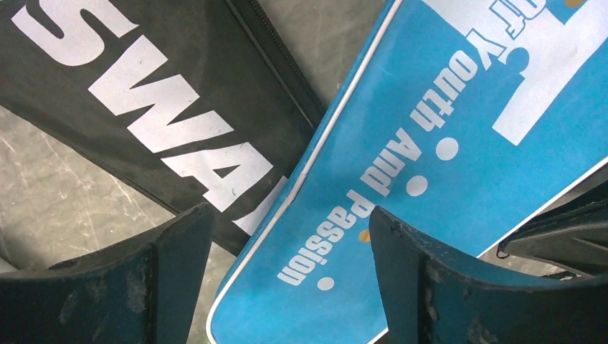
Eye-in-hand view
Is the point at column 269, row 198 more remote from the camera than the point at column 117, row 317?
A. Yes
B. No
A.
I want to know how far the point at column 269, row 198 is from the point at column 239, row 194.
1.9 centimetres
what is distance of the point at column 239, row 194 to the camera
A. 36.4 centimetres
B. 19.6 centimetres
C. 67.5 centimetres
B.
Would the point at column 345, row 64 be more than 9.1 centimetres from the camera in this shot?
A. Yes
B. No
A.
